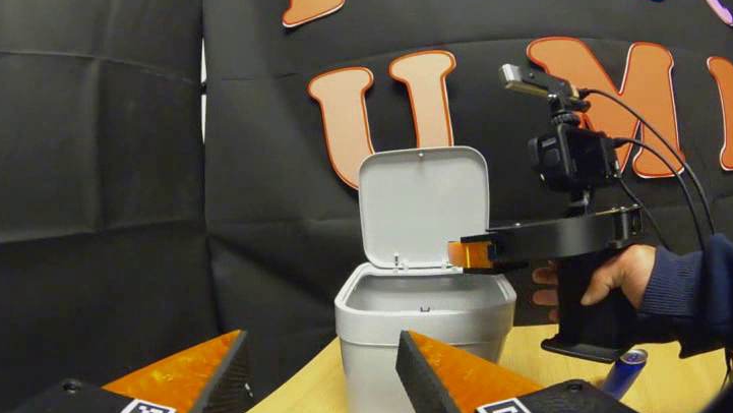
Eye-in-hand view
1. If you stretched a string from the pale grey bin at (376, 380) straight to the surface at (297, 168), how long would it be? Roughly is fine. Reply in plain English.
591 mm
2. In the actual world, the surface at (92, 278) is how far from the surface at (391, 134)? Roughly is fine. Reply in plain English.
~777 mm
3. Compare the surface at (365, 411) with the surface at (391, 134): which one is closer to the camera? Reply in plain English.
Going with the surface at (365, 411).
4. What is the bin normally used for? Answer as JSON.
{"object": "bin", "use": "holding rubbish"}
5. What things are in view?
There is a grey bin, a can, a hand holding a gripper with a camera, a wooden table, a black backdrop and orange letters.
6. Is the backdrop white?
No, the backdrop is black.
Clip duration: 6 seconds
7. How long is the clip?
The clip is 6 seconds long.
